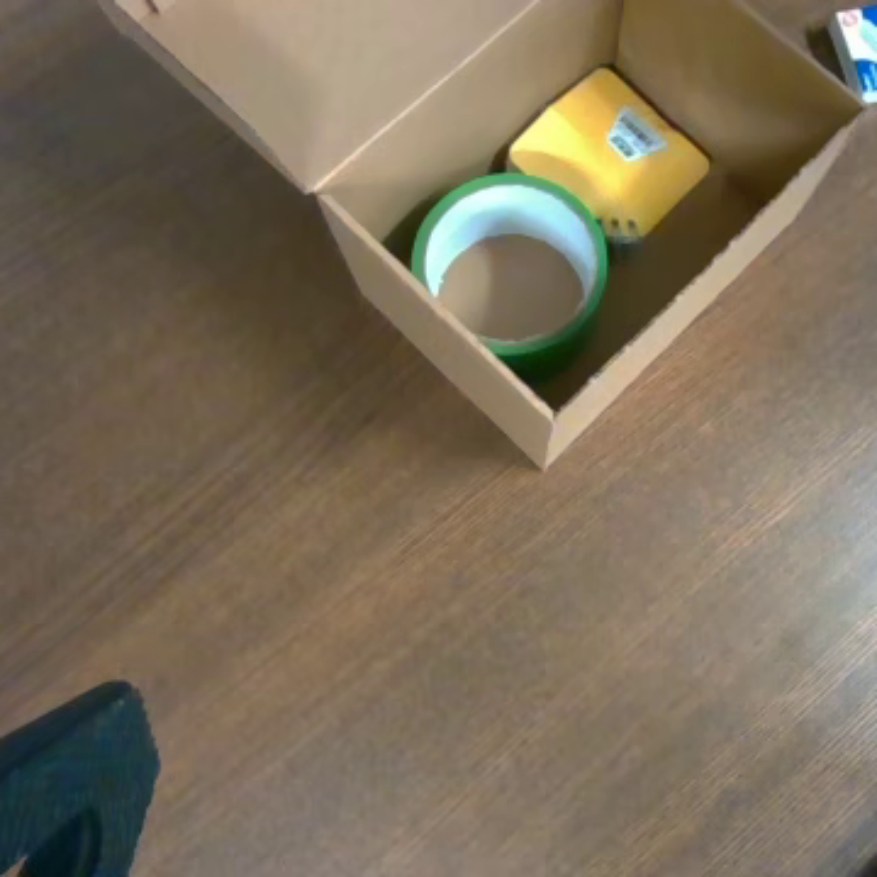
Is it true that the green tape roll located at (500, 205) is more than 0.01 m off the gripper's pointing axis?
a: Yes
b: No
a
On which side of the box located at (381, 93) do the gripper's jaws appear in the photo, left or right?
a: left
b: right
b
